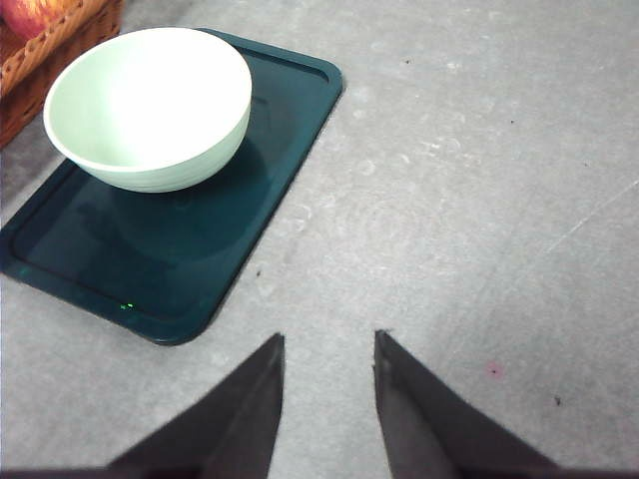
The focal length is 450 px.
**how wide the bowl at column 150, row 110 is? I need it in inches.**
About 5.2 inches

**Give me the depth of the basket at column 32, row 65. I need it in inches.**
About 12.5 inches

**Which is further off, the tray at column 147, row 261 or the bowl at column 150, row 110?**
The bowl

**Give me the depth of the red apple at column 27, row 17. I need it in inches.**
About 13.9 inches

